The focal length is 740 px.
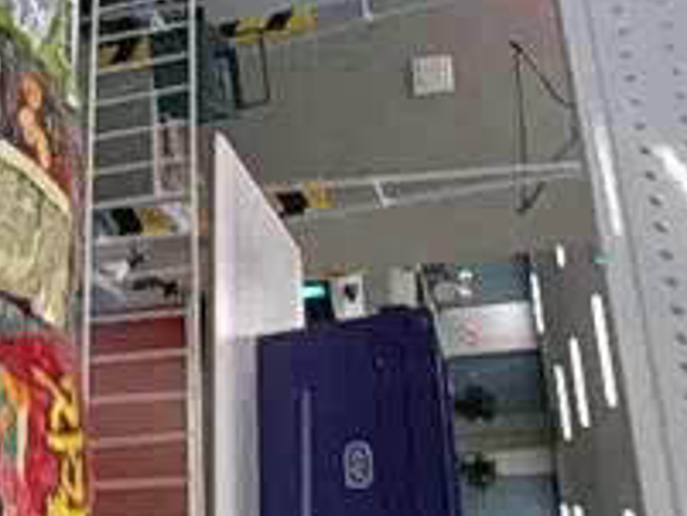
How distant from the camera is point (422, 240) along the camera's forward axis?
266.6 cm

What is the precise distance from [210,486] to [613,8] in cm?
88.6

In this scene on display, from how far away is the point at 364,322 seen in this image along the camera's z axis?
1314 mm

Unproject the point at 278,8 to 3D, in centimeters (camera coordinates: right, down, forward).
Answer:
(-22.5, -83.3, 254.6)

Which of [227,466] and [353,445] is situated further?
[353,445]

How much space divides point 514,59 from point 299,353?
4.594ft

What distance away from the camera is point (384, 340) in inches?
50.77

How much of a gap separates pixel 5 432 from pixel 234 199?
3.591 feet

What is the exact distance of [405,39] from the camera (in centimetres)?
245.3

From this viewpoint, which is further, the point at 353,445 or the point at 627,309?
the point at 353,445

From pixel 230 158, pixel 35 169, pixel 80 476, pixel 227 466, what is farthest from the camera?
pixel 230 158

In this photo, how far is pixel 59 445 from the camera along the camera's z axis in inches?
13.80

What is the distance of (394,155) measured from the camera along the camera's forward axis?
7.715 feet

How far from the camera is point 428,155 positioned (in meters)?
2.326

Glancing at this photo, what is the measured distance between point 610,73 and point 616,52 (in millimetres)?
14

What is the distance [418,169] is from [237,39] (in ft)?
2.620

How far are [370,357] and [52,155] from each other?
0.922 m

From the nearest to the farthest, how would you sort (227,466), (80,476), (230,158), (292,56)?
(80,476)
(227,466)
(230,158)
(292,56)

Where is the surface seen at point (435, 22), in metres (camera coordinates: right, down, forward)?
(0.285, -0.745, 2.445)

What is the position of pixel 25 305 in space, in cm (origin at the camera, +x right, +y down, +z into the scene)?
(-18.6, 2.8, 41.9)

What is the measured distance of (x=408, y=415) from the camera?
1230 millimetres

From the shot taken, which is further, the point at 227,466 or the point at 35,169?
the point at 227,466

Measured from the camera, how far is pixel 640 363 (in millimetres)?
410
